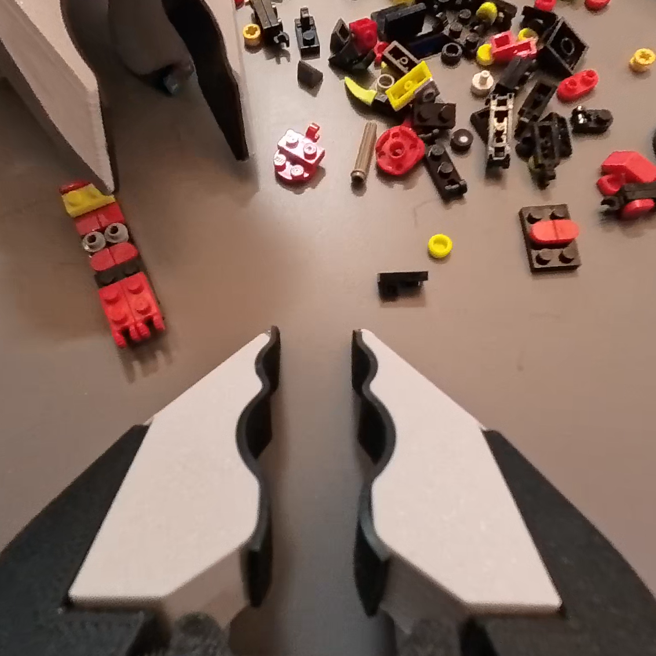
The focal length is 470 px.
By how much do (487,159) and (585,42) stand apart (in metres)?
0.068

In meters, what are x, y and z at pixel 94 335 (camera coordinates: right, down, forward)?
(-0.080, 0.004, 0.158)

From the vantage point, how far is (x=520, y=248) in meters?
0.170

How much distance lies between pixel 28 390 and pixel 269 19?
0.549 feet

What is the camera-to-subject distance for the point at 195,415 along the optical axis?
0.095 m

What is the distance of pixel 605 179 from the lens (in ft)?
0.579

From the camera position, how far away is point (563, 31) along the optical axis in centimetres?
19.8

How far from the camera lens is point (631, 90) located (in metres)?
0.195

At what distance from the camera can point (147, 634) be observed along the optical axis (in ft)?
0.185

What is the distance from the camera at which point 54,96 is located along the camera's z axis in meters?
0.128

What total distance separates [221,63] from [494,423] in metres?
0.145

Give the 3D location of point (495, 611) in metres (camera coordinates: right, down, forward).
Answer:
(0.022, 0.038, 0.059)

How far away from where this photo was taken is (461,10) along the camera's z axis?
0.685 ft

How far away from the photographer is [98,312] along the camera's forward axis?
16.1 centimetres

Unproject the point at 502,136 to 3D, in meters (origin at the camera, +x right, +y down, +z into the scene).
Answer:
(0.063, -0.068, 0.180)
